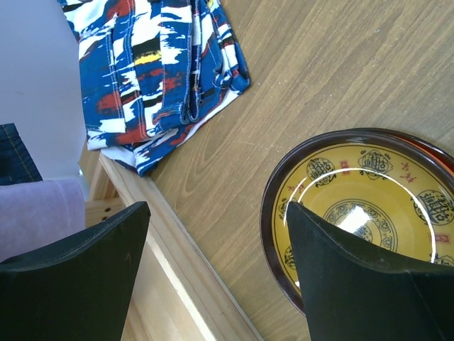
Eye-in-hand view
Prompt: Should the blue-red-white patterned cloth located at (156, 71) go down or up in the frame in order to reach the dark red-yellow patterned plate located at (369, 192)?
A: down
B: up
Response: A

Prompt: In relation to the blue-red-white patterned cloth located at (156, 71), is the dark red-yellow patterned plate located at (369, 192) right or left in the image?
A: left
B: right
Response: B

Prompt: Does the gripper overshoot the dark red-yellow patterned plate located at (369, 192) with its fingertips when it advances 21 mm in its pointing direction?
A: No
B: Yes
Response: A

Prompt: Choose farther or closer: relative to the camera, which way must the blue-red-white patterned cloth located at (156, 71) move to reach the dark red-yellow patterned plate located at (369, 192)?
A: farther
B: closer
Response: B

